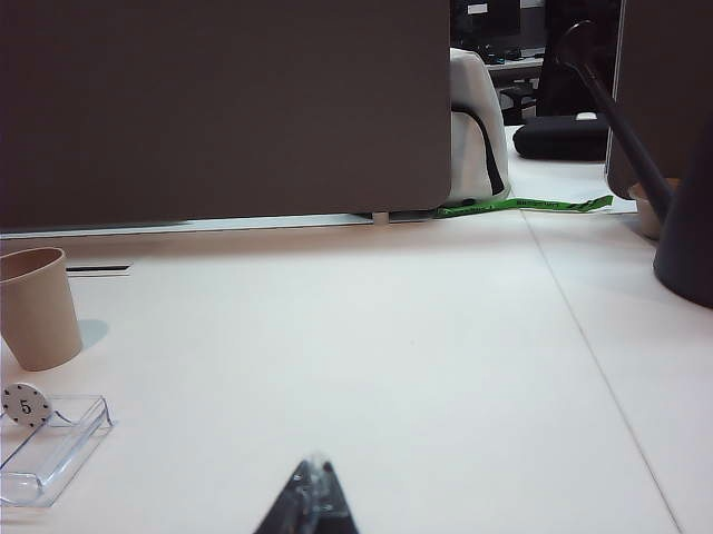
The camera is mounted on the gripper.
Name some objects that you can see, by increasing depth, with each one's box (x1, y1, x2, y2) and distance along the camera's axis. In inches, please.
clear plastic tray: [0, 395, 114, 507], 13.7 in
white round number token: [2, 383, 52, 427], 14.7 in
brown paper cup: [0, 248, 82, 370], 17.3 in
black watering can: [557, 21, 713, 308], 18.5 in
brown paper cup: [628, 178, 680, 240], 23.5 in
dark desk divider panel: [607, 0, 713, 197], 23.7 in
dark desk divider panel: [0, 0, 450, 229], 27.1 in
green lanyard: [434, 195, 613, 219], 28.6 in
white bag: [446, 49, 510, 206], 28.7 in
black case: [514, 116, 608, 161], 37.4 in

